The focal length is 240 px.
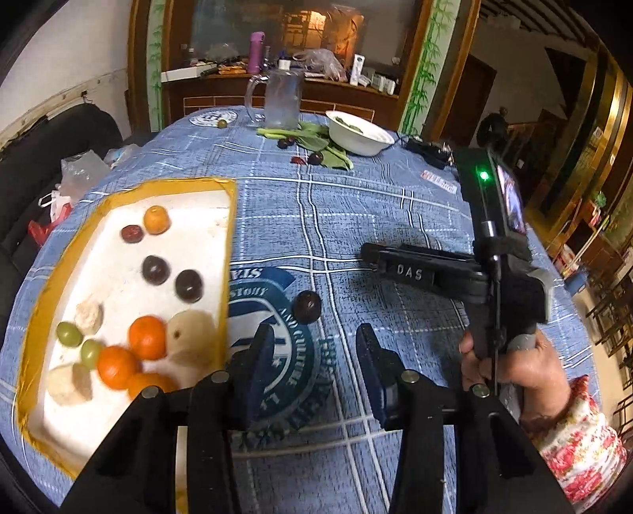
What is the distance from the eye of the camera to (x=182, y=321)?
0.14 meters

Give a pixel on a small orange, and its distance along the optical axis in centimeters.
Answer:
[157, 220], 21.7 centimeters

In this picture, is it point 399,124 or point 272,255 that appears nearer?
point 272,255

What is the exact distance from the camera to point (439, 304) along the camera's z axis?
232mm

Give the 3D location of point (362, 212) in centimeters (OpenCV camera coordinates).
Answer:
(6.1, -7.0, 30.6)

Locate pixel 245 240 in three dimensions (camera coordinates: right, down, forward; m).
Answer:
(-0.073, -0.027, 0.248)

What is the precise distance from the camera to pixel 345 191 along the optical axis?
1.089 feet

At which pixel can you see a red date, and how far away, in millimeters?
(131, 234), 207 millimeters

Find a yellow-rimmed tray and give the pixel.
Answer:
(228, 222)

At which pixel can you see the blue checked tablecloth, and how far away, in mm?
(356,206), 315 mm

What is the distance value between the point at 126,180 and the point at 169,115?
109.6 cm

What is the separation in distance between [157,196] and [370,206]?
277 millimetres

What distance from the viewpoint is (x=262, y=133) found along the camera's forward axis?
17.65 inches

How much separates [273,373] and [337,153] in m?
0.39

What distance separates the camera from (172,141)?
386 millimetres

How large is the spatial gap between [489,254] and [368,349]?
0.295 ft

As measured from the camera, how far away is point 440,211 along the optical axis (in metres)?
0.35

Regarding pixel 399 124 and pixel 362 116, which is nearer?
pixel 362 116

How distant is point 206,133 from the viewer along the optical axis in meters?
0.43

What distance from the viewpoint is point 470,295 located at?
0.12 m

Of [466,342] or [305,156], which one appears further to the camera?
[305,156]
